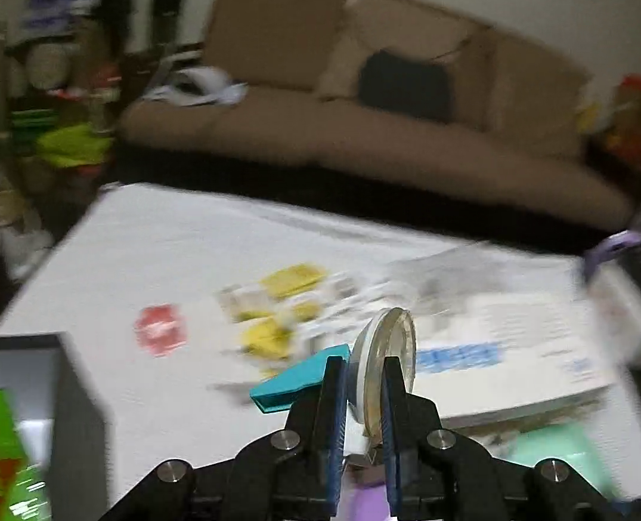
the tape dispenser at (385,369) range from camera (inches): 4
farther of point (156,203) and point (427,301): point (156,203)
range to point (108,379) (inches): 12
